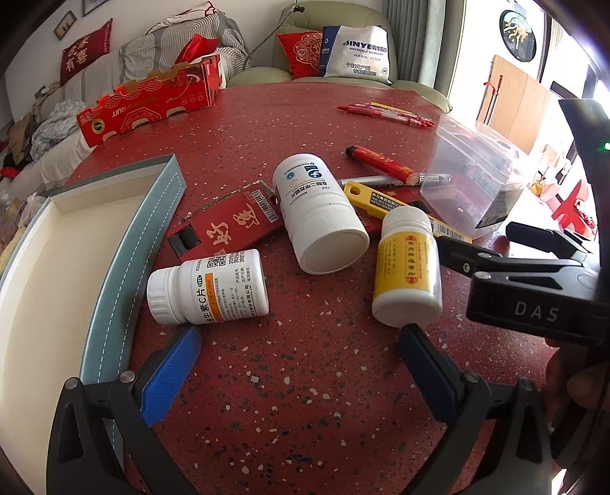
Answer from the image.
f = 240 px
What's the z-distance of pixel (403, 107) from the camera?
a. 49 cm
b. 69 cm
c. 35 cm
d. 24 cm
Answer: c
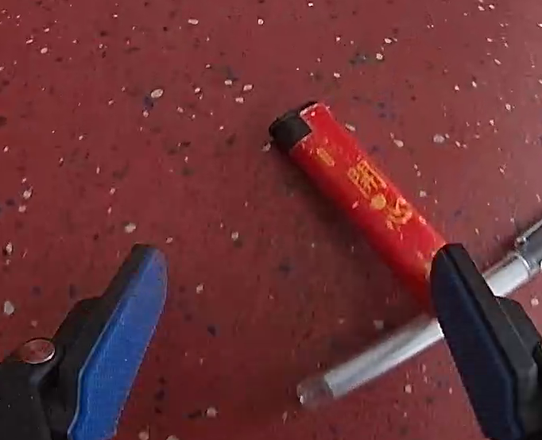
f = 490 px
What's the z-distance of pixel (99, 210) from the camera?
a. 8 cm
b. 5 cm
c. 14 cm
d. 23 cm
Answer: c
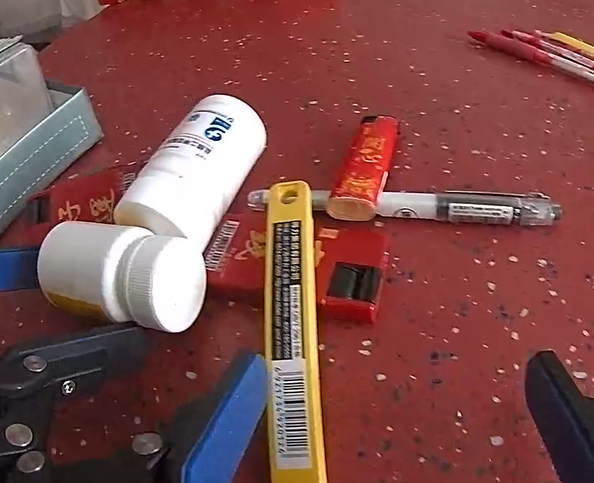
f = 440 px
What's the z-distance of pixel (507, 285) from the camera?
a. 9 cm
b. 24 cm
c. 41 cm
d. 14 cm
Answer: d
